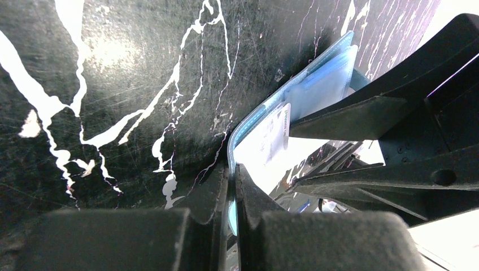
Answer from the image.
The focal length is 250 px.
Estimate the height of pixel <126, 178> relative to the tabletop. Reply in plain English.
Its height is 0.0in.
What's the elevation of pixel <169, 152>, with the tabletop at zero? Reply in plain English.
It's 0.0in up.
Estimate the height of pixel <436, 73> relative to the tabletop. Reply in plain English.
Its height is 2.9in.
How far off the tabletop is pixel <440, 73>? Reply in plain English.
Its height is 2.9in.
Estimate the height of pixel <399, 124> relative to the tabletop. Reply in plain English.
It's 2.7in up.
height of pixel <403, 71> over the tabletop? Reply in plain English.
Its height is 2.2in.
